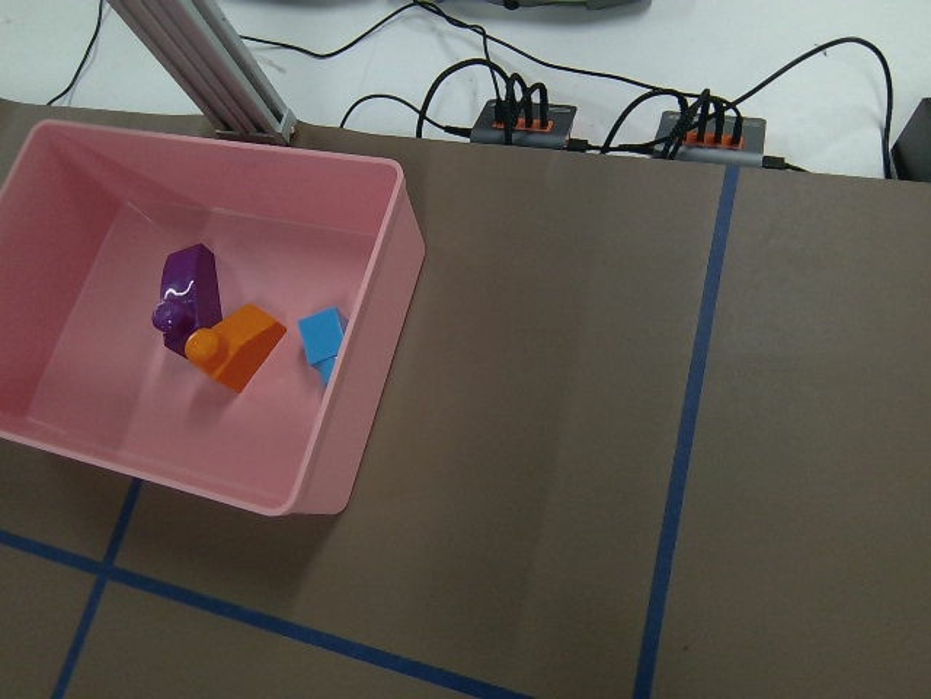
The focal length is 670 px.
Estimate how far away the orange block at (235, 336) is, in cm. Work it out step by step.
True span ≈ 6.4 cm
Opposite edges: (208, 373), (257, 307)
Span in the image = √((257 - 208)² + (373 - 307)²) = 82 px
Distance from the camera = focal length · true span / span in the image = 670 · 6.4 / 82 = 52.3 cm
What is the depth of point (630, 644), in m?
0.42
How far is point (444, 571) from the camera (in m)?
0.45
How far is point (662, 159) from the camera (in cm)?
52.5
